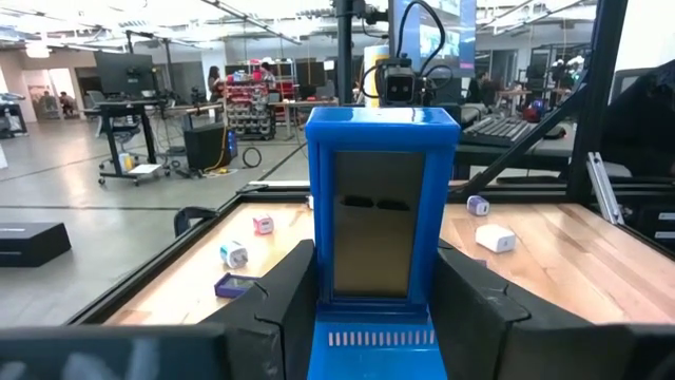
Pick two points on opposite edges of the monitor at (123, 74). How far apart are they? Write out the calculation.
Physical size ≈ 39.3 cm
Opposite edges: (123, 93), (125, 53)
Size in the image = √((125 − 123)² + (93 − 53)²) = 40 px
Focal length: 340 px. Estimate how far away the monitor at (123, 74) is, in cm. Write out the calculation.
Distance from the camera = focal length × physical size / size in the image = 340 × 39.3 / 40 = 334.0 cm
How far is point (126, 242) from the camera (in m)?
2.492
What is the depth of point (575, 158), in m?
0.691
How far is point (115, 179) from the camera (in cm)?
401.7
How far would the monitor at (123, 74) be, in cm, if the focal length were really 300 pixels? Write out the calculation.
Distance from the camera = focal length × physical size / size in the image = 300 × 39.3 / 40 = 294.8 cm
